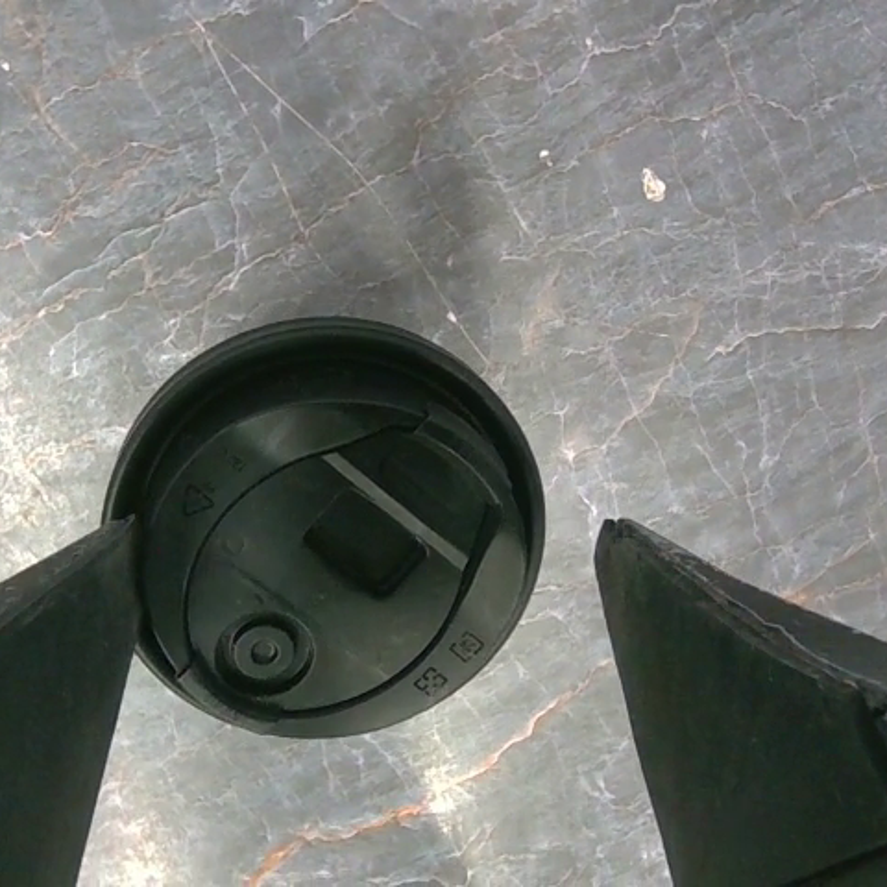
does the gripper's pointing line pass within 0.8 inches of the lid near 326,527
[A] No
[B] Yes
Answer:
[B]
